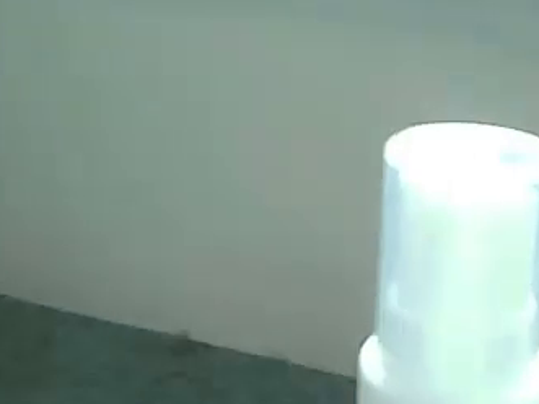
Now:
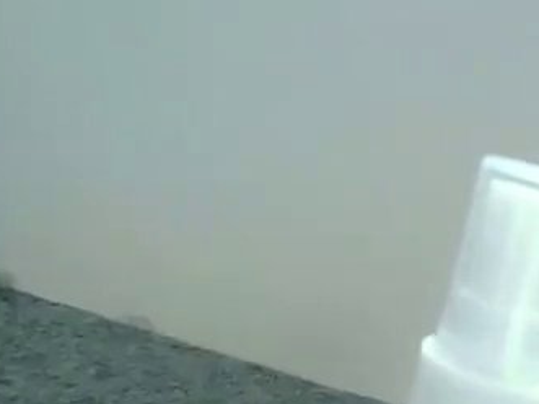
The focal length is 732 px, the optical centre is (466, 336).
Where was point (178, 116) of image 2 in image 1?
[307, 227]
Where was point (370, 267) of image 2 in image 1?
hidden
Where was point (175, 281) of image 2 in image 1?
[312, 327]
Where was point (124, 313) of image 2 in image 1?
[280, 349]
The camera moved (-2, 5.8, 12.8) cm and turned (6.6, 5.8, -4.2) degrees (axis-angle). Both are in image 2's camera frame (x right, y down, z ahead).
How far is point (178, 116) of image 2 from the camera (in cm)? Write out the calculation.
In image 1: (307, 227)
Lens distortion: small
With the camera's turn undone = (307, 227) rotated by (-6.6, -5.8, 4.2) degrees = (235, 296)
Disparity in y = 296 - 116 = 180 px
Pixels from centre = 296 - 336 = -40 px
Depth = (focal length × move down - pixels from centre × move ahead) / disparity = (732 × 5.8 - (-40) × 12.8) / 180 = (4245.6 - (-512)) / 180 = 4757.6 / 180 = 26.4 cm
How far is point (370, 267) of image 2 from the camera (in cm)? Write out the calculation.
In image 1: hidden, so can't triangulate
Depth ≈ 27.8 cm
